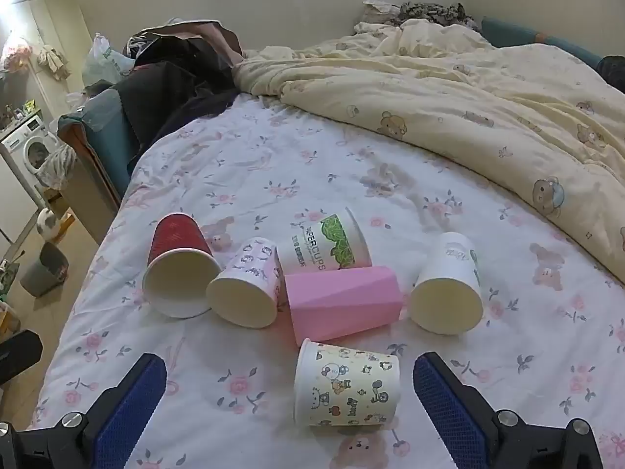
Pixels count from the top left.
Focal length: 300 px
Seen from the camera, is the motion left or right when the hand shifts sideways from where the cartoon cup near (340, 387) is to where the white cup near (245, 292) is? Left
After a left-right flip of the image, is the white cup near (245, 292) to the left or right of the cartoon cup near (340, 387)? Right
